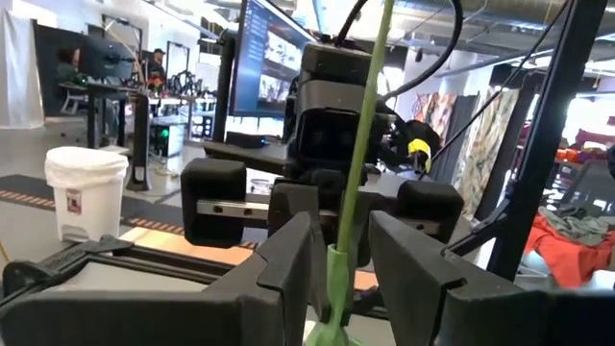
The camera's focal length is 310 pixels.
- What depth would a depth sensor at the camera report for point (173, 134)? (in m) Return JSON.
- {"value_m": 4.6}
- Distance from camera to point (600, 64) minus distance to point (73, 67): what is it? (in m) Return JSON.
- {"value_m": 1.0}
- What distance separates point (190, 45) from the camera? (in m) Return JSON.
- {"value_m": 5.2}
- Taking depth into account, what's the distance between point (173, 134) and point (410, 257)? (in m) Return JSON.
- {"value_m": 5.0}
- How far does point (73, 67) sit from point (600, 64)? (in m) Return JSON.
- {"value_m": 7.0}
- How much more distant than point (410, 257) is point (104, 123)? (in m) Return JSON.
- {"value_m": 3.8}
- What distance separates point (249, 26) from the camera? (in m) Return JSON.
- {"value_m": 1.0}
